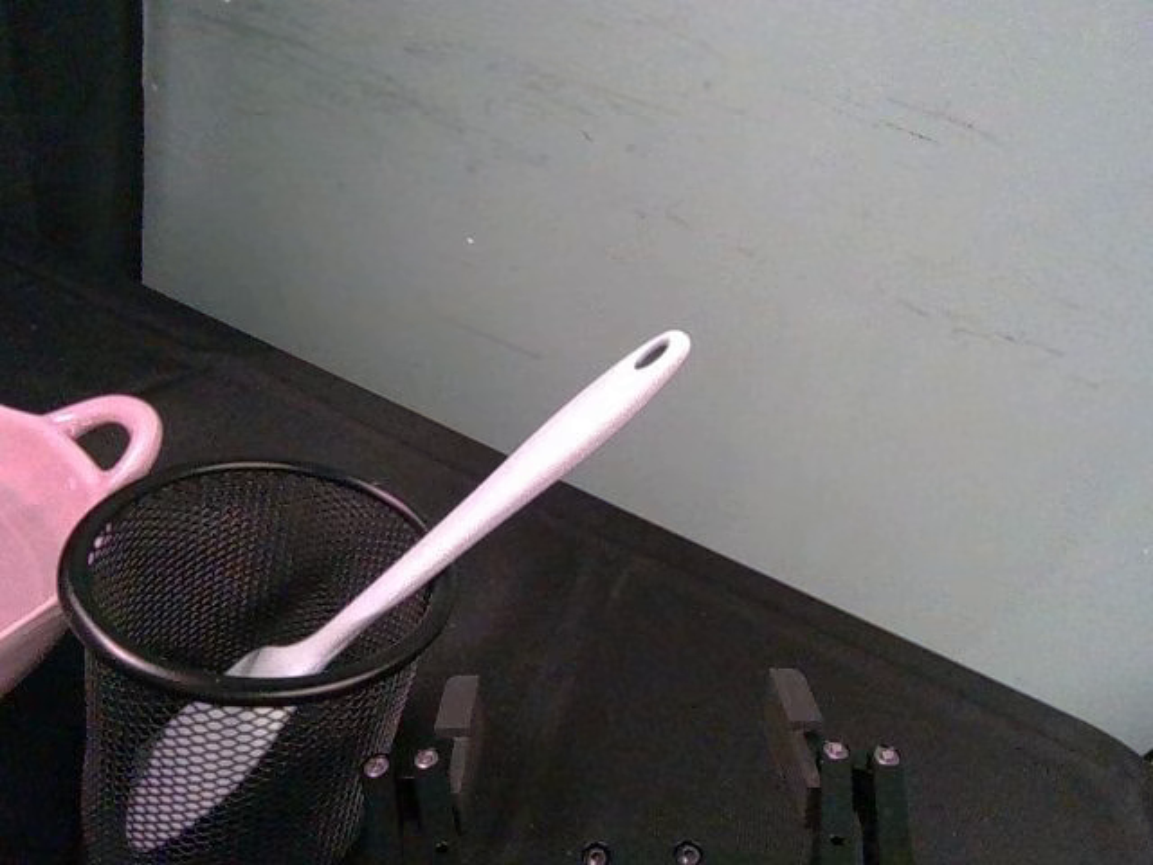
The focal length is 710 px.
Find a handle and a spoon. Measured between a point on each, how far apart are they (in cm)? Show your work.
Handle: pixel (618, 395), depth ~ 18.3 cm
Spoon: pixel (229, 737), depth ~ 15.3 cm
Offset in the image plane ~ 11.5 cm
Depth offset = 18.3 - 15.3 = 3.0 cm
Total distance = sqrt(offset in the image plane**2 + depth offset**2) = sqrt(11.5**2 + 3.0**2) = 11.9 cm
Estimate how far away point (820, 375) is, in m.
0.68
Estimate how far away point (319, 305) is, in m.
0.82
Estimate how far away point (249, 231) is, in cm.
81.8
